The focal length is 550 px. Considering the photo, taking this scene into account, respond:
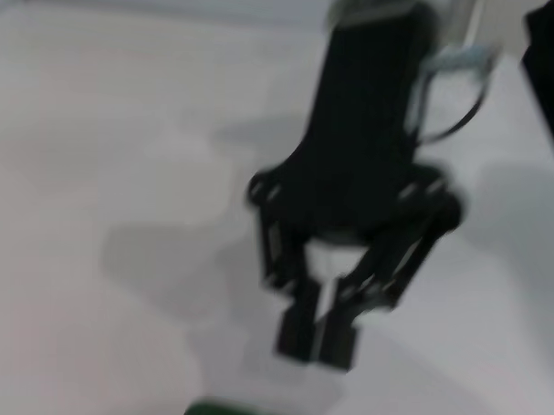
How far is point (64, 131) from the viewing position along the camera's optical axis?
41.6 cm

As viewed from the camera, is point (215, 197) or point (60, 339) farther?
point (215, 197)

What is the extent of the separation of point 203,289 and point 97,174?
0.433 feet

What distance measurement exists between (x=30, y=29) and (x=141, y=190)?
317 mm

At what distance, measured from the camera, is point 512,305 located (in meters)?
0.298

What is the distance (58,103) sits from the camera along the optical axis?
0.451 metres

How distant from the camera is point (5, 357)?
0.252 meters

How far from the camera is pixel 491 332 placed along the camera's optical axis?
0.282 metres

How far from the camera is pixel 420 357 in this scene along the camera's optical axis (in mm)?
266

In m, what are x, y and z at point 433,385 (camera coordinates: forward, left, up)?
(0.255, -0.071, -0.081)

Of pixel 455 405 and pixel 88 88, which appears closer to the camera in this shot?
pixel 455 405

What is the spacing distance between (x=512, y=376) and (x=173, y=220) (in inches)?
7.89

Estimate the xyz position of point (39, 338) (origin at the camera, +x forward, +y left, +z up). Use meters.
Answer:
(0.261, 0.111, -0.062)

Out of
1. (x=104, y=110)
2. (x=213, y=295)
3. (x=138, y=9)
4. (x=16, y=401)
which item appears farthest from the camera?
(x=138, y=9)

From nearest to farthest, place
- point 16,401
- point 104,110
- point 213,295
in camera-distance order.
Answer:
point 16,401, point 213,295, point 104,110

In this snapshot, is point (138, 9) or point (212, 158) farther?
point (138, 9)

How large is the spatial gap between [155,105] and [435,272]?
266mm

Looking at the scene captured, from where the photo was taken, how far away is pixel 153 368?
0.251 m

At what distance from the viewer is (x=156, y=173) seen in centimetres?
37.9

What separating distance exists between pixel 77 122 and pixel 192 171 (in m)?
0.113

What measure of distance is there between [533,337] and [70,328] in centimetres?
22.6

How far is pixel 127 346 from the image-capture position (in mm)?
260

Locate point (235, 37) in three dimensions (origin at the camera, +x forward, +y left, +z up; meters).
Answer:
(0.587, 0.043, 0.179)
